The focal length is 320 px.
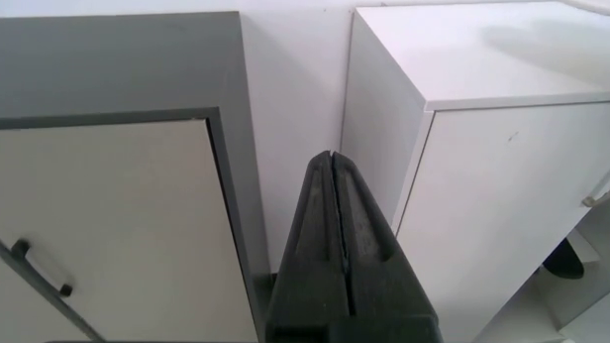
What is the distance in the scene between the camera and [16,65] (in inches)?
14.25

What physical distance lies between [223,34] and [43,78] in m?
0.210

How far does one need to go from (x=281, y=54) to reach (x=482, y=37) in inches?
12.41

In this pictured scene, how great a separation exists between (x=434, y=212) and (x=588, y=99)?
0.631ft

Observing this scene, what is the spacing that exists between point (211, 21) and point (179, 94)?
8.76 inches

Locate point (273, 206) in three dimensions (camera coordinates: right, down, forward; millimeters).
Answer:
(-79, 90, 828)

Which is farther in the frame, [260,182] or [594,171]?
[260,182]

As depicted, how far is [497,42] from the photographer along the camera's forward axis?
0.401 meters

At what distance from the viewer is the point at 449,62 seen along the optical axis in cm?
35.8

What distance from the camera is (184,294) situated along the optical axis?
51.6 cm

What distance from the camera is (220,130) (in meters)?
0.315

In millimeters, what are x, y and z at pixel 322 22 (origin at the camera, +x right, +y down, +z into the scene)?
(29, -250, 545)

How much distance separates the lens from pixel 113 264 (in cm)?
43.9

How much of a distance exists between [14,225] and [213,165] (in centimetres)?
24.8

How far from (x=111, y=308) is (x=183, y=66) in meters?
0.414

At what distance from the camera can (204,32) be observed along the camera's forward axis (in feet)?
1.440

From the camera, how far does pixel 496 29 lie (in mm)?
430

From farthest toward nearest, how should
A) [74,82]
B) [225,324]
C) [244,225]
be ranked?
[225,324] → [244,225] → [74,82]

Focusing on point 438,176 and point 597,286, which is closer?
point 438,176

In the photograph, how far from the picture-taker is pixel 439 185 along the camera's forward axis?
37.6 cm

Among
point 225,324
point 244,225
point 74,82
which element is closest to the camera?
point 74,82

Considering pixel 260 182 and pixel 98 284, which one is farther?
pixel 260 182

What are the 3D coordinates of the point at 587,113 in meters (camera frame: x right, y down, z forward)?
(0.283, -0.058, 0.321)
